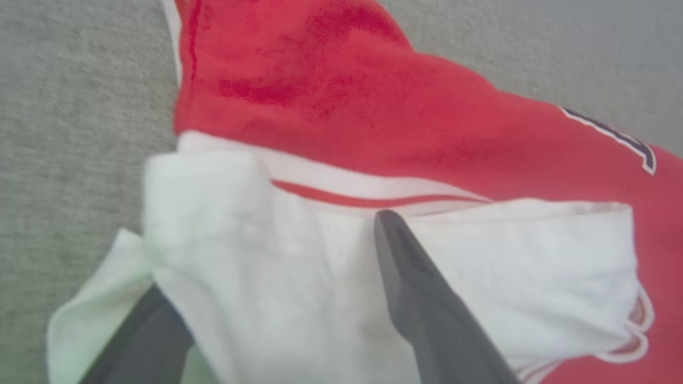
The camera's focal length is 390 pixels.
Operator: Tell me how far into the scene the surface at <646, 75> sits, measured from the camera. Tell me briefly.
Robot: Its depth is about 0.249 m.
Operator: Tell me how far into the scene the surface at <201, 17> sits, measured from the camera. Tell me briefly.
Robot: Its depth is about 0.121 m.
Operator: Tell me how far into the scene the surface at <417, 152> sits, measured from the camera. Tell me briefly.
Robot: Its depth is about 0.145 m.
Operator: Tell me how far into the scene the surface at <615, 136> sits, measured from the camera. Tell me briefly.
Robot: Its depth is about 0.189 m.
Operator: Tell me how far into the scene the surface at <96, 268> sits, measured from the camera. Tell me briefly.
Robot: Its depth is about 0.098 m.
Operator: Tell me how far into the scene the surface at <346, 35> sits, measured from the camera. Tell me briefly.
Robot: Its depth is about 0.135 m.
